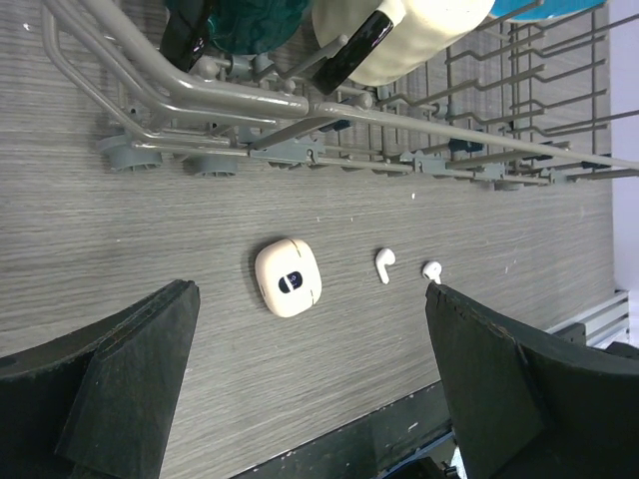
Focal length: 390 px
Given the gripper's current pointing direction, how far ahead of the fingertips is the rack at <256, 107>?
Approx. 1.8 centimetres.

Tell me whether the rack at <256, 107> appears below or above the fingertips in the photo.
The rack at <256, 107> appears above the fingertips in the photo.

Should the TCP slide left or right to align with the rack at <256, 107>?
I'm going with left.

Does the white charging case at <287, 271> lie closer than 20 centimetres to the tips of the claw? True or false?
True

